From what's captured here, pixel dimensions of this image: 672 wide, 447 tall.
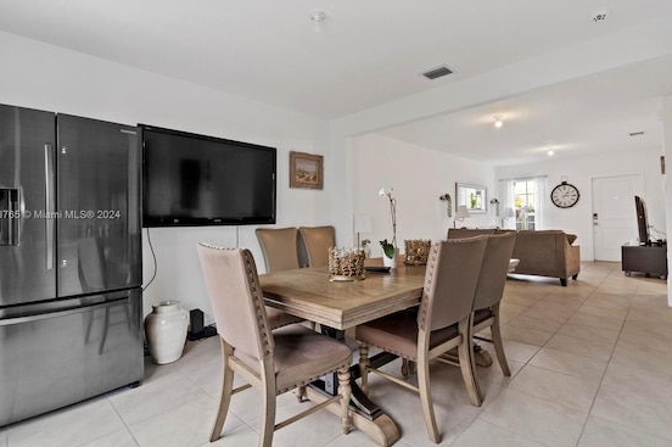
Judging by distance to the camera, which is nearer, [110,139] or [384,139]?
[110,139]

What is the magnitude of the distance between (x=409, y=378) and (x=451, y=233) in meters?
4.24

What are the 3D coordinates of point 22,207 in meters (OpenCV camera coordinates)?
(-1.72, -0.09, 1.96)

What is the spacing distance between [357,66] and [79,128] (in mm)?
2084

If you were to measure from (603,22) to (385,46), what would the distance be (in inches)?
59.8

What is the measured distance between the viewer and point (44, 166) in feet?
6.67

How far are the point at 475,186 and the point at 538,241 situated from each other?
314 centimetres

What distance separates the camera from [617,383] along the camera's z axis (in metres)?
2.08

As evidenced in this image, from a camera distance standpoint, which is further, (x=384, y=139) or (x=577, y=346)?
(x=384, y=139)

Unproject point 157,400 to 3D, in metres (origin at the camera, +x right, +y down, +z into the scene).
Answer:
(-1.09, 1.08, 2.17)

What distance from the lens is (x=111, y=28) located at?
7.77 feet

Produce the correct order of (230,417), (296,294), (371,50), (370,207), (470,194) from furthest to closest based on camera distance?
(470,194) → (370,207) → (371,50) → (230,417) → (296,294)

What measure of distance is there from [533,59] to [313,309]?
9.17 feet

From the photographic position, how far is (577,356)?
250 cm

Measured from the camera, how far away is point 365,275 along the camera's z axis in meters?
2.09

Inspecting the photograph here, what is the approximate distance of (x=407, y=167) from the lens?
616 cm

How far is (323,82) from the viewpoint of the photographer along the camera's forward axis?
327 centimetres

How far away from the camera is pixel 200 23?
230 centimetres

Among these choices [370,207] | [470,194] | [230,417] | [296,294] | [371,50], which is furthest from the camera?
[470,194]

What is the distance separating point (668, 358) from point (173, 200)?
13.6 ft

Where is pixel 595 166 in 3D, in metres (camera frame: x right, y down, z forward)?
(5.92, -1.31, 7.30)

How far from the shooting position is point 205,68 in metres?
3.00

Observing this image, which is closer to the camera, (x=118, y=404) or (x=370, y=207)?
(x=118, y=404)
